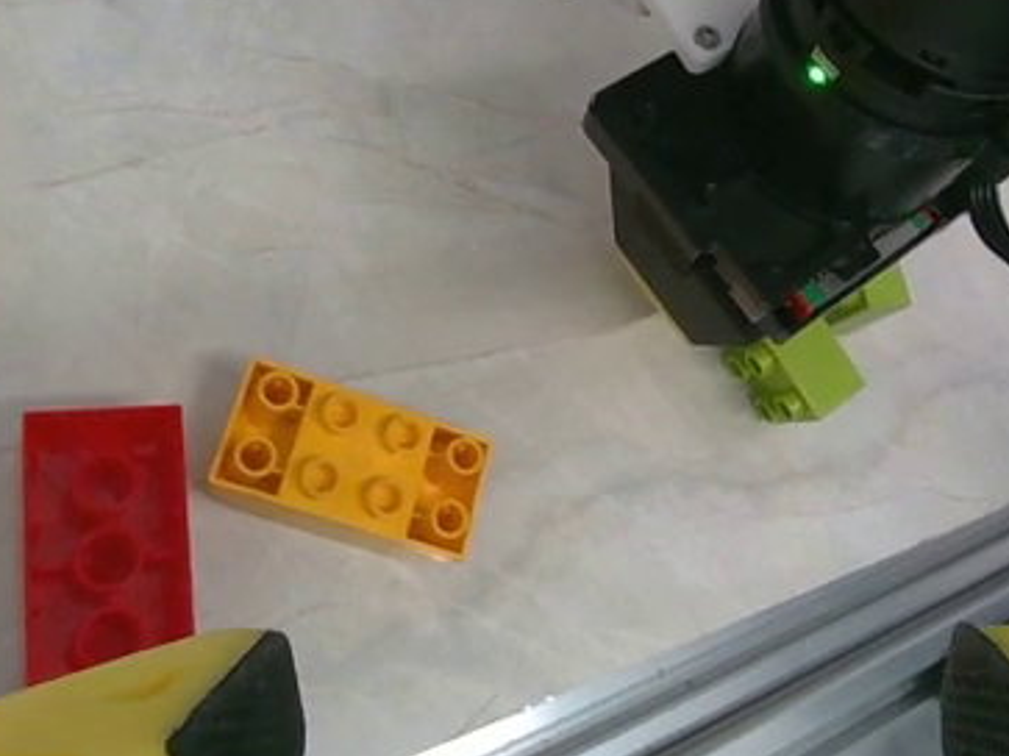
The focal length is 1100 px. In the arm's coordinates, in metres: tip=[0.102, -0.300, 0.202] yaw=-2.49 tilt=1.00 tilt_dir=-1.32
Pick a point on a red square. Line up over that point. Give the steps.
Red square: at (107, 482)
Where the gripper would land: (173, 746)
Offset right in the picture ≈ -0.025 m
Offset up in the picture ≈ 0.050 m
Picture right, in the arm's axes = (cos(yaw), sin(yaw)) = (cos(-2.49), sin(-2.49)) = (-0.795, -0.606)
Picture up, in the arm's axes = (-sin(yaw), cos(yaw)) = (0.606, -0.795)
Move = offset right · picture right + offset up · picture up = -0.025 · (-0.795, -0.606) + 0.050 · (0.606, -0.795) = (0.050, -0.025) m
New position = tip + move = (0.102, -0.300) + (0.050, -0.025) = (0.152, -0.325) m
Length of the move = √(0.050² + (-0.025)²) = 0.056 m
Lined up before the move (within 0.02 m)? 0.056 ≥ 0.02, so no
